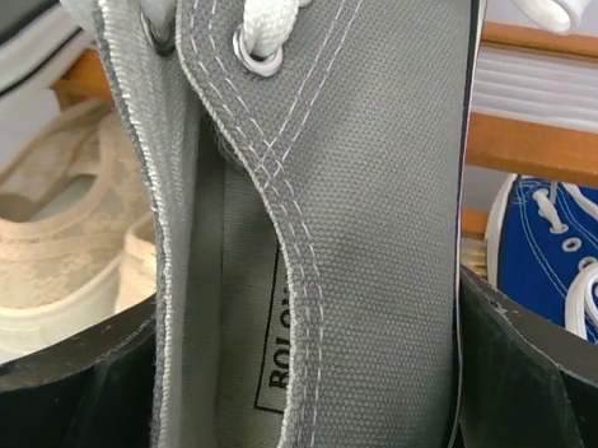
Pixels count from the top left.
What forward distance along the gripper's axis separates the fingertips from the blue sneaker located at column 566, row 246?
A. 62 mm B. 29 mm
A
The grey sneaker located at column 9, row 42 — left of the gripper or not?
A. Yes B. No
A
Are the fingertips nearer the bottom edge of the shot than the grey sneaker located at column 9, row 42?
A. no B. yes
B
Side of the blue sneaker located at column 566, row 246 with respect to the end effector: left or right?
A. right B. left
A
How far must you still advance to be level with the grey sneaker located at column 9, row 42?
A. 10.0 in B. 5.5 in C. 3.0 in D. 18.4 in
C
